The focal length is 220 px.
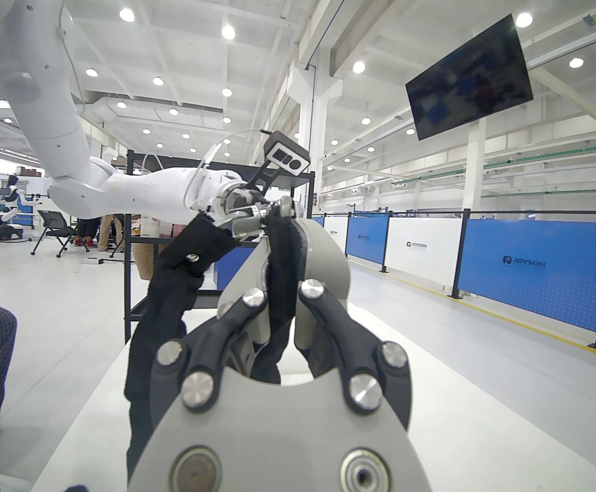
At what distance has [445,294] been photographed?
2962 mm

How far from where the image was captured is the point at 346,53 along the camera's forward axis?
273.7 centimetres

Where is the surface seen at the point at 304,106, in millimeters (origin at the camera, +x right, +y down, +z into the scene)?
(269, -1893, 3095)

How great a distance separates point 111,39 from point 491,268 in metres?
5.962

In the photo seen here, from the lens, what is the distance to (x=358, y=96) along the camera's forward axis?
12.711 ft

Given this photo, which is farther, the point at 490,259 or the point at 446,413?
the point at 490,259

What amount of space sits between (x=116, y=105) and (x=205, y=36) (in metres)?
3.056

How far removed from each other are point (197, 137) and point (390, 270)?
18.409ft

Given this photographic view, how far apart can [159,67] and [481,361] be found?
220.91 inches

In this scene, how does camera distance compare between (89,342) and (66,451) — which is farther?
(89,342)

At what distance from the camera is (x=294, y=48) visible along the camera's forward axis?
308.8cm

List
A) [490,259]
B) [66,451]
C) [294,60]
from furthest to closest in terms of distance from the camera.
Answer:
[294,60], [490,259], [66,451]

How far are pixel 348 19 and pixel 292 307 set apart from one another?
3.786 meters

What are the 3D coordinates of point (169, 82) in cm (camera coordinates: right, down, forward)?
(-211.5, -291.8, 399.0)

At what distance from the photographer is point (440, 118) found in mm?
2873

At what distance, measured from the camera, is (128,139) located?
18.347 feet

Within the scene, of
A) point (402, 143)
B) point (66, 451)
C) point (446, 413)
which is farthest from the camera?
point (402, 143)

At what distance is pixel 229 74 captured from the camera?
379.2 centimetres

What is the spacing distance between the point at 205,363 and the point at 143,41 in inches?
184.89

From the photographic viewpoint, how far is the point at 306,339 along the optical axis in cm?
9.0

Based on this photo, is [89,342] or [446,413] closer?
[446,413]

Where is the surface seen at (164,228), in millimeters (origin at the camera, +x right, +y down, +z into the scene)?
(-577, -60, 1070)

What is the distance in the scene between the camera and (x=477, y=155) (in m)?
2.655
